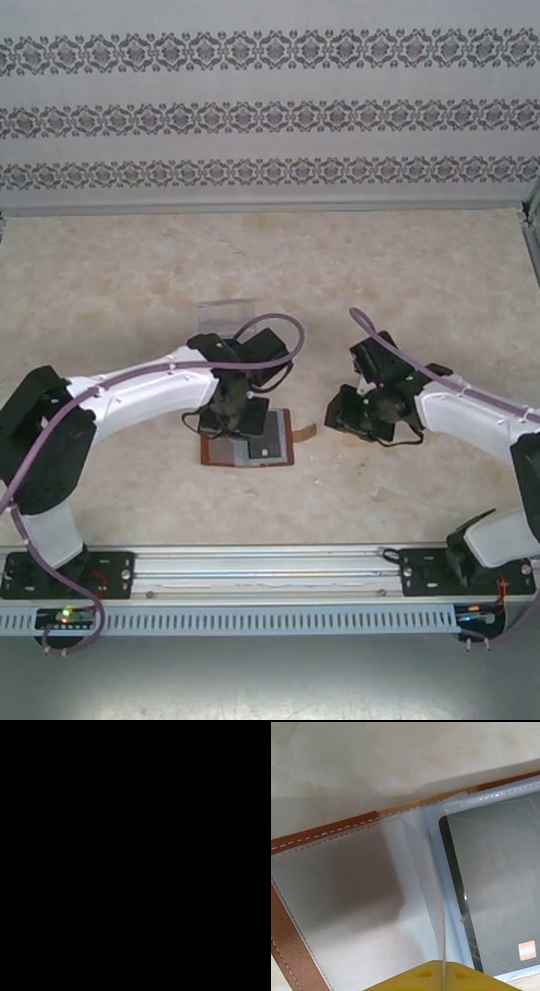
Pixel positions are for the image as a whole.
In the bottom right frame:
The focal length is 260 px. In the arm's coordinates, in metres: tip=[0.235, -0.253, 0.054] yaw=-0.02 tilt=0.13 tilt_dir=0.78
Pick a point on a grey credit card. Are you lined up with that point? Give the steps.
Grey credit card: at (517, 886)
Spot straight below the gripper: (437, 929)
Gap right in the image ≈ 0.036 m
Gap up in the image ≈ 0.023 m
Image right, in the arm's axes = (cos(yaw), sin(yaw)) = (cos(-0.02), sin(-0.02)) = (1.000, -0.020)
Image up, in the arm's axes = (-sin(yaw), cos(yaw)) = (0.020, 1.000)
Move = gap right · image right + gap up · image up = 0.036 · (1.000, -0.020) + 0.023 · (0.020, 1.000) = (0.036, 0.022) m
New position = tip + move = (0.235, -0.253) + (0.036, 0.022) = (0.271, -0.231) m
Distance to move = √(0.036² + 0.022²) = 0.042 m
Lined up (within 0.02 m)? 0.042 ≥ 0.02, so no
